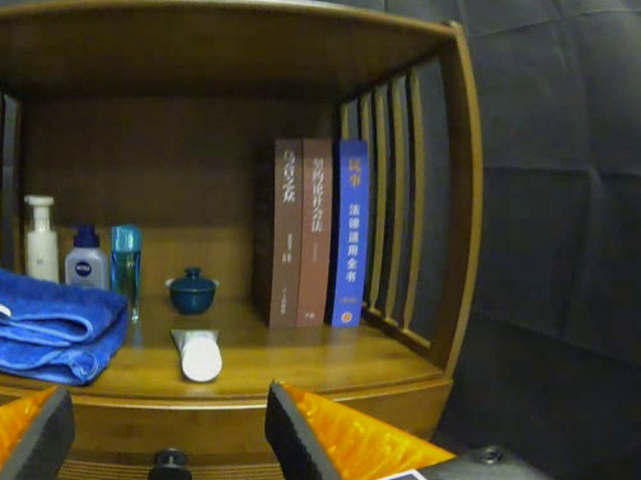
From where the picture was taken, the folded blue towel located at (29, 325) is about 30.2 cm away.
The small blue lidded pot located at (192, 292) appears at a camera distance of 52.4 cm.
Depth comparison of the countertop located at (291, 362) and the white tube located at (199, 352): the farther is the countertop.
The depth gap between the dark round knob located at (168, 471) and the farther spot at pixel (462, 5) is 64.9 cm.
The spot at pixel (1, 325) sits 28.4 cm from the camera.
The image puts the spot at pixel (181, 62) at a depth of 43.3 cm.
